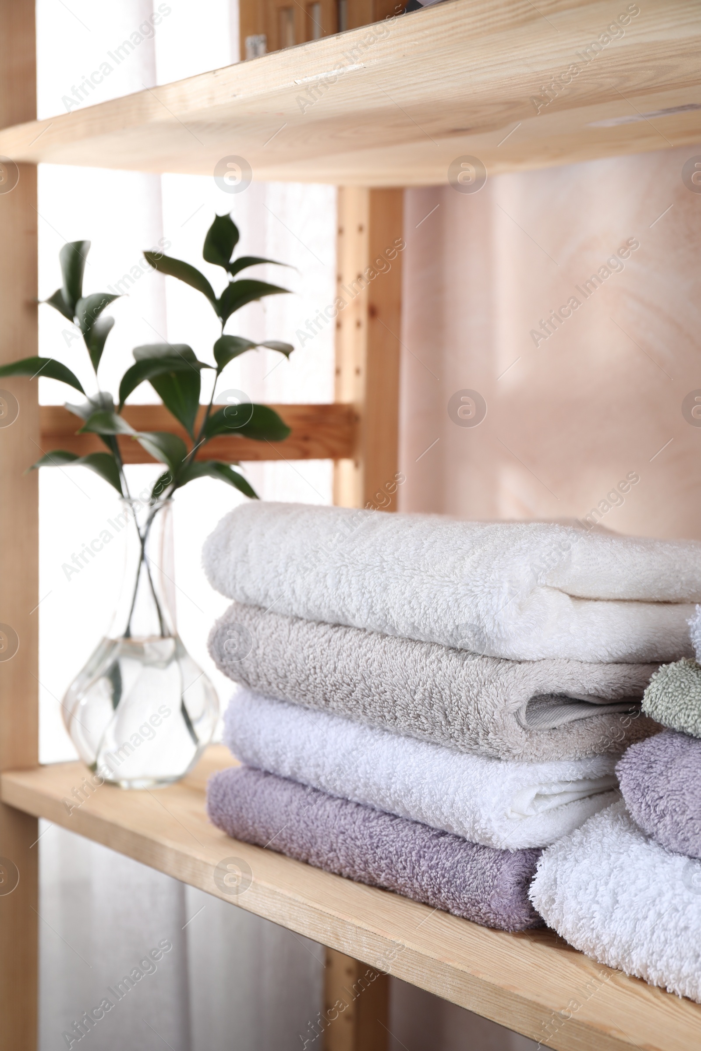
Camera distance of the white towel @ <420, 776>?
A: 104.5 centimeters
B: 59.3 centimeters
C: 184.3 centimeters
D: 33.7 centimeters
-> A
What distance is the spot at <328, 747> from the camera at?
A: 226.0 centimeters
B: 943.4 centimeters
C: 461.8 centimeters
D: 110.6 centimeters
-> D
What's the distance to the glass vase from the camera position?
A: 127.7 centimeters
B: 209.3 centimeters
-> A
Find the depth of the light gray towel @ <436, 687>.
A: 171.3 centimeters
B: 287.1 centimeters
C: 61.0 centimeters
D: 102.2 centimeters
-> D
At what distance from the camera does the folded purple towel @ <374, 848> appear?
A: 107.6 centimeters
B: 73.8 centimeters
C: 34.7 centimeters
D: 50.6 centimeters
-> A
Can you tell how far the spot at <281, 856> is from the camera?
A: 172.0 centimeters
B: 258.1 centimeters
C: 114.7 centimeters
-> C
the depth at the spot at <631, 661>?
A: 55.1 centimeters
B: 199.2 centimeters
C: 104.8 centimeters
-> C
